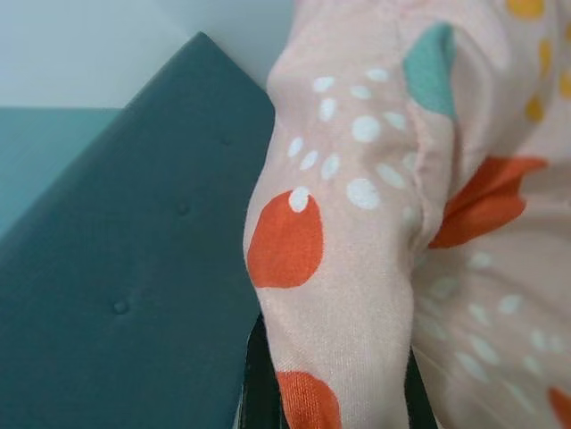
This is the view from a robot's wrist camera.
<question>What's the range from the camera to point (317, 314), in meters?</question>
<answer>Roughly 0.061 m</answer>
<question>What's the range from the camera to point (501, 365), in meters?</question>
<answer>Roughly 0.113 m</answer>
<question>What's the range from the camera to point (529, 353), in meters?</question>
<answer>Roughly 0.112 m</answer>
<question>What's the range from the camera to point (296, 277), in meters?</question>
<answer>Roughly 0.065 m</answer>
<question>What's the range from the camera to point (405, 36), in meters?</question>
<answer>Roughly 0.078 m</answer>
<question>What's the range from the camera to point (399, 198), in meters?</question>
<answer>Roughly 0.065 m</answer>
